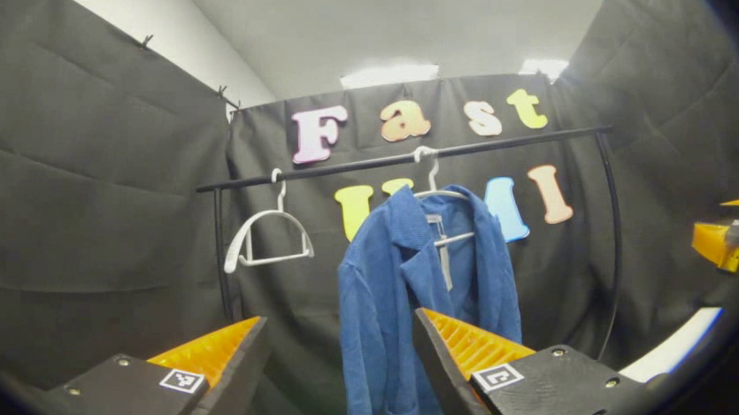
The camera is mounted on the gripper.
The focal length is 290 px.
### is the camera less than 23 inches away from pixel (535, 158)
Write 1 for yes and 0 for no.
0

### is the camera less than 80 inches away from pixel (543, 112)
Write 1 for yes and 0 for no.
1

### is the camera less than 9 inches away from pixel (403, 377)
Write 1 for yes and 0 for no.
0

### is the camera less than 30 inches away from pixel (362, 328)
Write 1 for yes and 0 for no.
1

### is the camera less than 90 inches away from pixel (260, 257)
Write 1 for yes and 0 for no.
1

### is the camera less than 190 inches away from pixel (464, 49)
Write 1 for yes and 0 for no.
1

